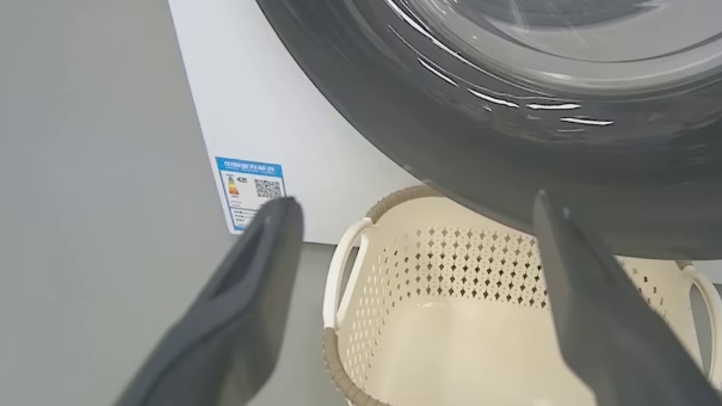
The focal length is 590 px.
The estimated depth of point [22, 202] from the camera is 71.3 centimeters.
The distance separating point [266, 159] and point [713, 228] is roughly 38.0 centimeters.
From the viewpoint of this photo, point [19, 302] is 62.6 centimeters away.
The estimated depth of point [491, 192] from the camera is 38.1 centimeters.
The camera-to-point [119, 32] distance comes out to 93.6 centimeters.
